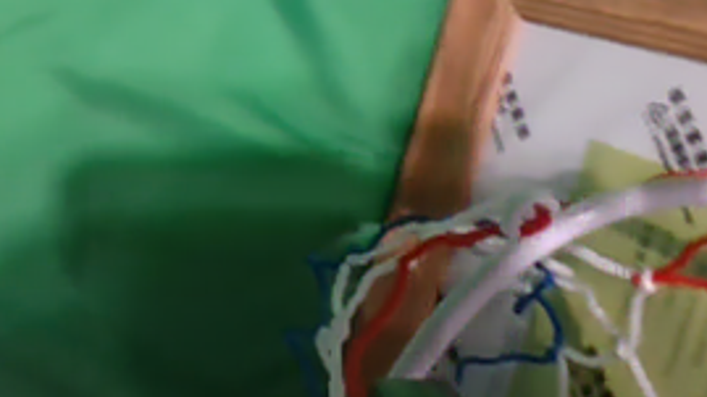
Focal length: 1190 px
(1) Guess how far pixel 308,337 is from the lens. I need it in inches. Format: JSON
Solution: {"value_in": 18.0}
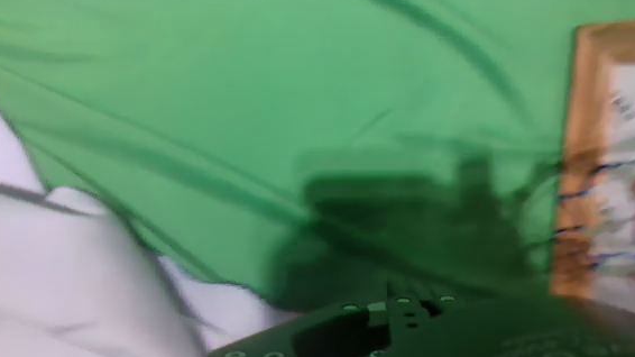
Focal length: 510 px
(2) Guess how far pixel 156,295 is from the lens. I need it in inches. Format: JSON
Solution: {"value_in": 13.5}
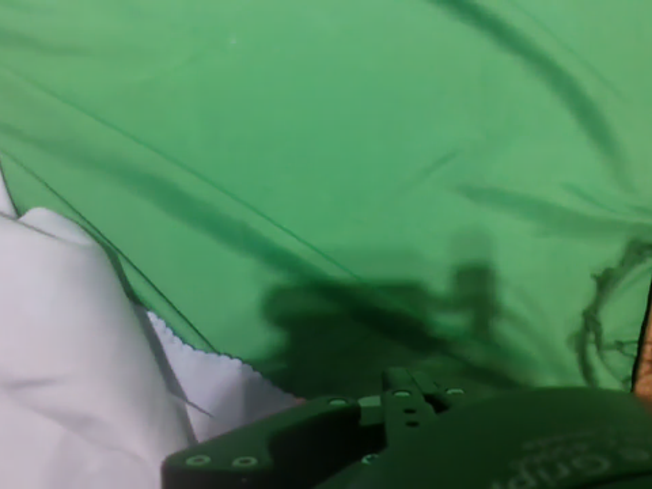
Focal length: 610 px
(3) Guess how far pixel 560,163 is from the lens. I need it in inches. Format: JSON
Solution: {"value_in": 14.9}
